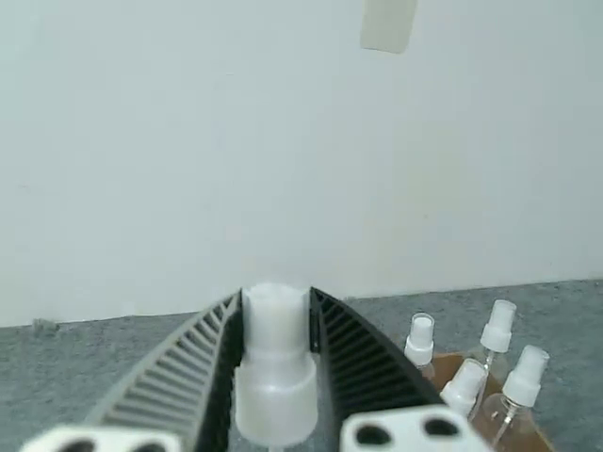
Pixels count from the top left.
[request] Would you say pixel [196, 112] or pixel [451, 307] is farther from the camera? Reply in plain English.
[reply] Pixel [451, 307] is further.
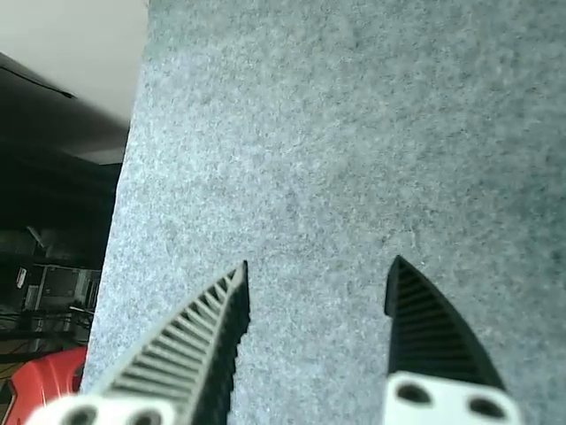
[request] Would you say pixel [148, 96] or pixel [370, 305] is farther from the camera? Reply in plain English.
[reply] Pixel [148, 96] is further.
